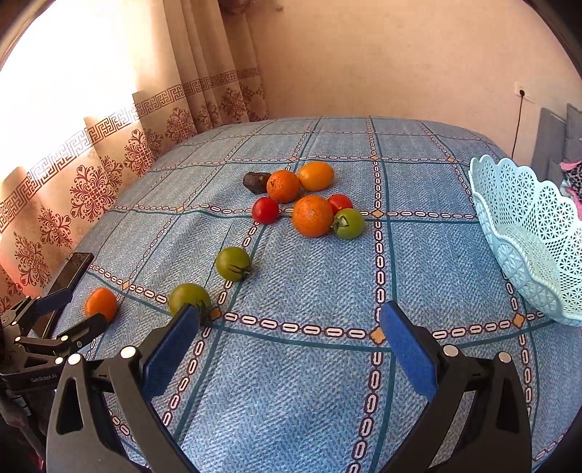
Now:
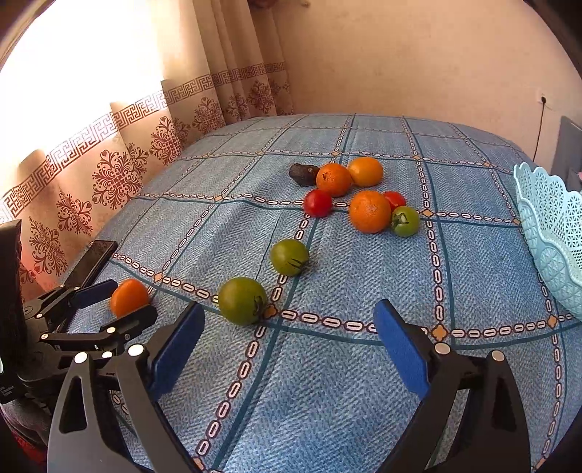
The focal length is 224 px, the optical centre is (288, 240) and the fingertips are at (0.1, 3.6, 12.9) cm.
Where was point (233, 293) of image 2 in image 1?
[180, 298]
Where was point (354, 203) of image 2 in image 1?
[296, 209]
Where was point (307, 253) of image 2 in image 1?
[251, 259]
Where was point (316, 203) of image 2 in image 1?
[262, 210]
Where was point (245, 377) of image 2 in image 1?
[192, 373]
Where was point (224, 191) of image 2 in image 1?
[186, 202]
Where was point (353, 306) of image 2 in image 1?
[289, 309]
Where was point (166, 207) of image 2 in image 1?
[135, 219]
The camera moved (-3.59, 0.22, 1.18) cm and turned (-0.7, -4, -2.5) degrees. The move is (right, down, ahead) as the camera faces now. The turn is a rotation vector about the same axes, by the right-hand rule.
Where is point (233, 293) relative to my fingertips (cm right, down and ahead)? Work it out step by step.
Same point in image 1: (180, 298)
Lens distortion: too large to triangulate
Depth by eye: about 14.1 cm
Right of the camera: about -3.6 cm
Down from the camera: about 3.5 cm
Offset = (right, down, depth) - fingertips = (-3.6, 3.5, 14.1) - (0.1, 3.6, 12.9) = (-3.7, -0.1, 1.2) cm
Would the fingertips close on that exact spot? maybe
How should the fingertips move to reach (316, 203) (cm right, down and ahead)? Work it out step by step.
Same point in image 1: (262, 210)
Lens distortion: small
With the camera's turn undone = (262, 210) rotated by (0.7, 4, 2.5) degrees = (279, 207)
Parallax in x = 279 - 316 = -37 px
Pixels from centre = 279 - 288 = -9 px
Depth = (focal length * move right - pixels from centre * move ahead) / parallax = (224 * (-3.59) - (-9) * 1.18) / (-37) = (-804.16 - (-10.62)) / (-37) = -793.54 / (-37) = 21.4 cm
Right of the camera = (x - centre x) * depth / focal length = (316 - 288) * 21.4 / 224 = 2.7 cm
Down from the camera = (y - centre y) * depth / focal length = (203 - 240) * 21.4 / 224 = -3.5 cm
Offset = (right, down, depth) - fingertips = (2.7, -3.5, 21.4) - (0.1, 3.6, 12.9) = (2.6, -7.1, 8.5) cm
Would the fingertips close on that exact spot? no
